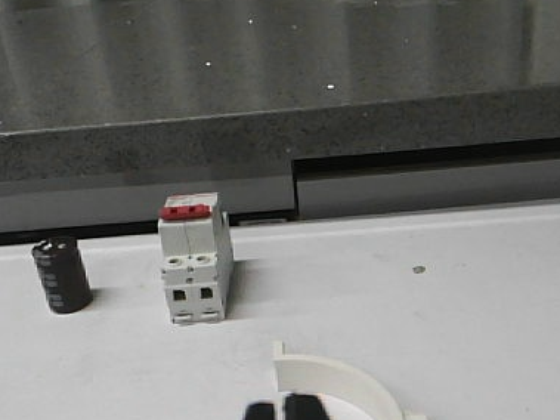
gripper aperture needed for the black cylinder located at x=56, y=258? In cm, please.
2.8 cm.
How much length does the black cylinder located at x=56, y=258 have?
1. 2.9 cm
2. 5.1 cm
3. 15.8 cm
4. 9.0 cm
2
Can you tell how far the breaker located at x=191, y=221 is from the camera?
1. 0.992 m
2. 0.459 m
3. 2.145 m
2
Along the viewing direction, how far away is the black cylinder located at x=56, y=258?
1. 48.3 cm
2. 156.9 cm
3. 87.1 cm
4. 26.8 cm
1
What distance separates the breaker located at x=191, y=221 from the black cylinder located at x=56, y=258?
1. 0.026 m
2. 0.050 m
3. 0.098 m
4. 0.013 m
3
